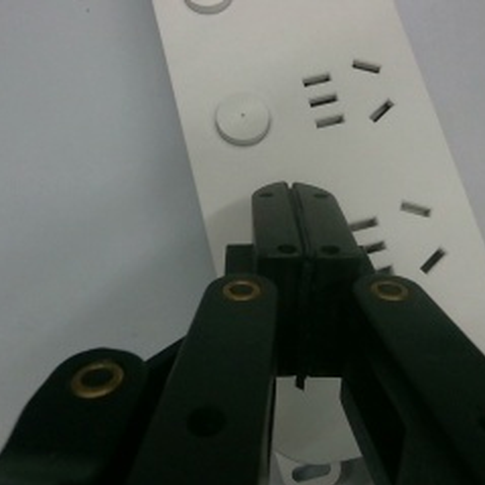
Input: width of the round button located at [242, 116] less than 29 millimetres?
Output: yes
Input: Express, in the camera's frame, the shift needed to bring the power strip located at [305, 106] to the location of the round button located at [242, 116]: left/right, up/down, forward/back. Measure in millimetres. A rough figure will do.
Output: left by 17 millimetres / down by 3 millimetres / back by 1 millimetre
